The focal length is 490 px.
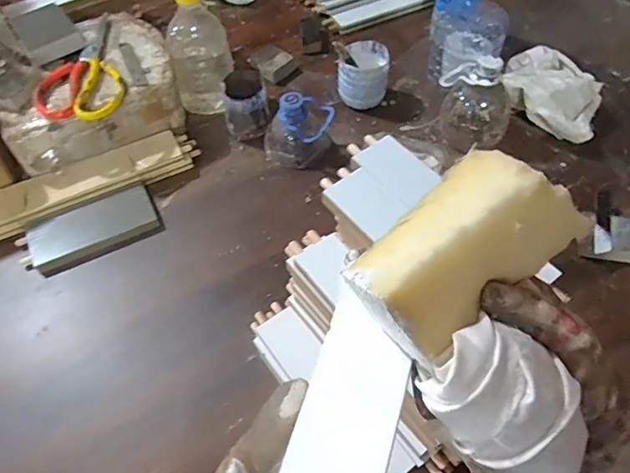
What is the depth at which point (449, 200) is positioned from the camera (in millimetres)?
228

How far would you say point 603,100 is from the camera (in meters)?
0.74

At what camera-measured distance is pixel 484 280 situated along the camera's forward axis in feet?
0.73

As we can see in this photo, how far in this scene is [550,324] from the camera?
22.2 centimetres

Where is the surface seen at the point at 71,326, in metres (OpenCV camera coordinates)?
(-0.277, 0.102, 0.557)

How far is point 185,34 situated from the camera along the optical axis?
26.49 inches

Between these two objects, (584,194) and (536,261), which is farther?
(584,194)

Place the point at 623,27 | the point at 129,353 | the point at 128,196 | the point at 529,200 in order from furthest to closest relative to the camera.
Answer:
1. the point at 623,27
2. the point at 128,196
3. the point at 129,353
4. the point at 529,200

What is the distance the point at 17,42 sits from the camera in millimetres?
647

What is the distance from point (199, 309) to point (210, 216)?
13.2cm

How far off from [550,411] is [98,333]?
0.49 metres

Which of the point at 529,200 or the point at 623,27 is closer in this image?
the point at 529,200

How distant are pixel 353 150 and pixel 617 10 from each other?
0.69m

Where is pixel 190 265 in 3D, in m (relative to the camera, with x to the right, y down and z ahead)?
(-0.155, 0.036, 0.608)

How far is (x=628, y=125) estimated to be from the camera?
0.72 m

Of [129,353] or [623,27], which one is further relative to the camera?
[623,27]

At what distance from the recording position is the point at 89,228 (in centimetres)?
61.4

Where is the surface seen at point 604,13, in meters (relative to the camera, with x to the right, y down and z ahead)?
(0.489, -0.376, 0.843)

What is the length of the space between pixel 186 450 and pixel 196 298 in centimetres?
16.9

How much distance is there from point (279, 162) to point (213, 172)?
9.3 cm

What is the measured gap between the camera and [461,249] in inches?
8.25

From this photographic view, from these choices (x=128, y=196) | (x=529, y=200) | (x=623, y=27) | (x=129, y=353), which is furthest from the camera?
(x=623, y=27)

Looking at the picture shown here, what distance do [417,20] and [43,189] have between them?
2.107 ft
